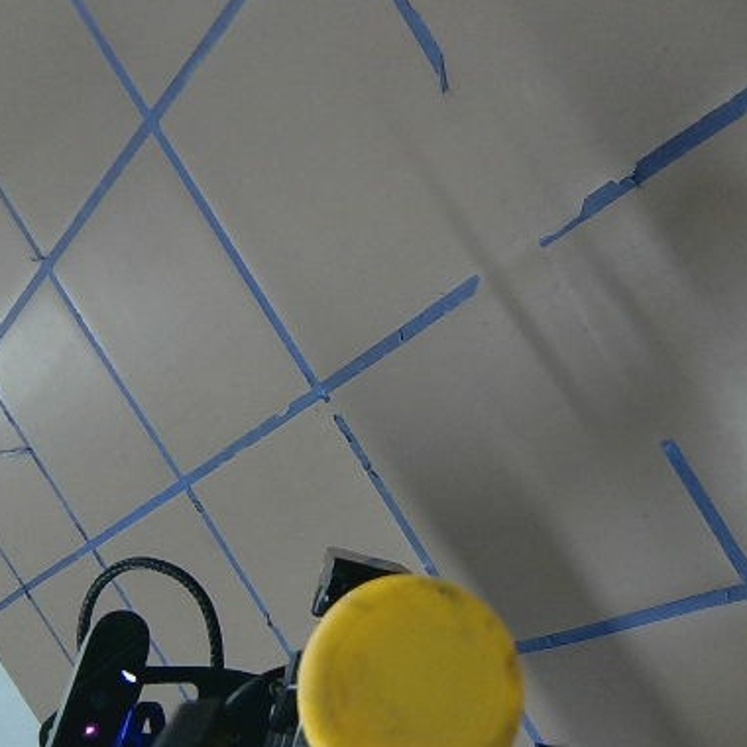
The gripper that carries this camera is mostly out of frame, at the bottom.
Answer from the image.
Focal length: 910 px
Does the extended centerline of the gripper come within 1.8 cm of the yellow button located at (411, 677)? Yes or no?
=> No
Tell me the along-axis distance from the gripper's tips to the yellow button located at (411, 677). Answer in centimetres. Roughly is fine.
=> It's 8 cm.
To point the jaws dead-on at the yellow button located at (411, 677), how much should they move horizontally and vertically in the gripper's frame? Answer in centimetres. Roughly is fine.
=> Shift 2 cm to the left and 3 cm down.
